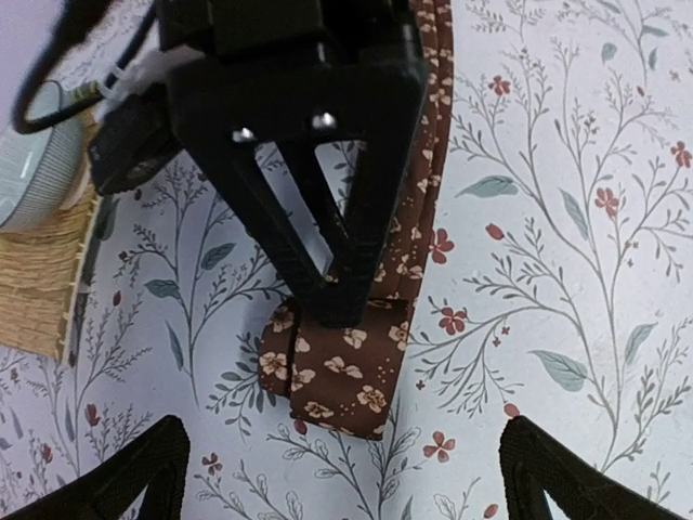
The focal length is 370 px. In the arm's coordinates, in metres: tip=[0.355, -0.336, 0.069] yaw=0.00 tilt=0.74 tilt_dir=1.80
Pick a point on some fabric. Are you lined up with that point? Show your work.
Fabric: at (344, 371)
Where the gripper would land if lowered vertically: (365, 420)
Gap right in the image ~ -0.006 m
Gap up in the image ~ 0.019 m
Image right, in the arm's axes = (cos(yaw), sin(yaw)) = (cos(0.00), sin(0.00)) = (1.000, 0.000)
Image up, in the arm's axes = (-sin(yaw), cos(yaw)) = (0.000, 1.000)
Move = gap right * image right + gap up * image up = -0.006 * (1.000, 0.000) + 0.019 * (0.000, 1.000) = (-0.006, 0.019) m
Goal = tip + move = (0.355, -0.336) + (-0.006, 0.019) = (0.349, -0.317) m
Distance to move = sqrt((-0.006)**2 + 0.019**2) = 0.01992 m
Lined up (within 0.02 m)? 0.01992 < 0.02, so yes
